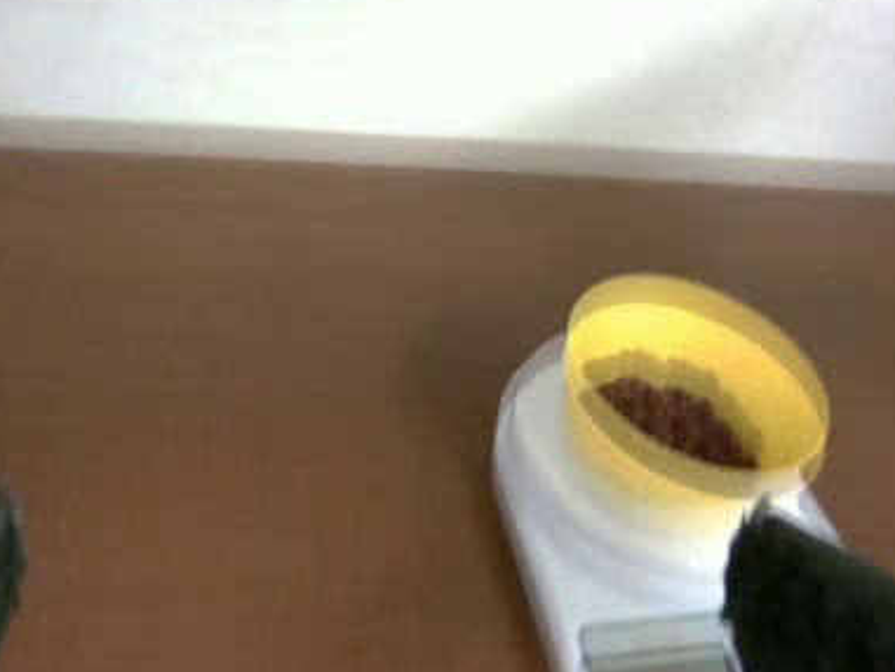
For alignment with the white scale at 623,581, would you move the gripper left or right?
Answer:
Looks like right.
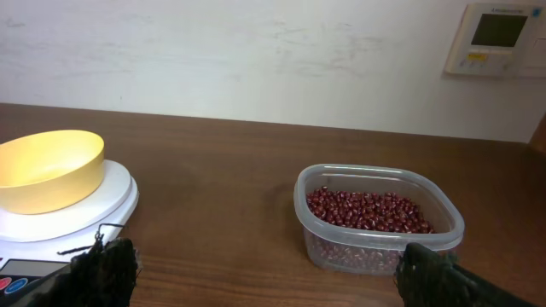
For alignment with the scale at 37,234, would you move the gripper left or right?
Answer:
Looks like left.
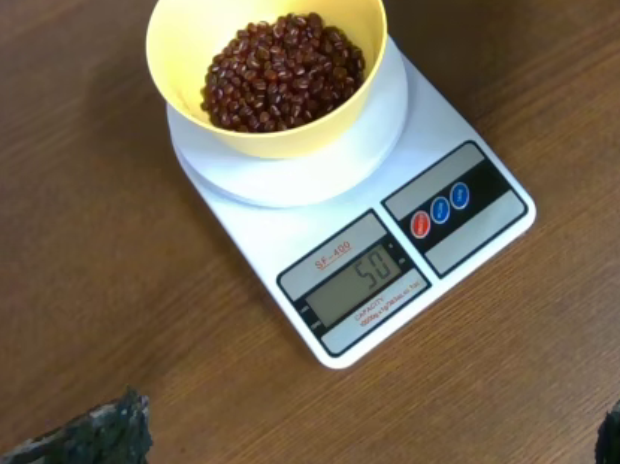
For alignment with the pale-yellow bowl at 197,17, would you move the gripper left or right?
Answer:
Looks like left.
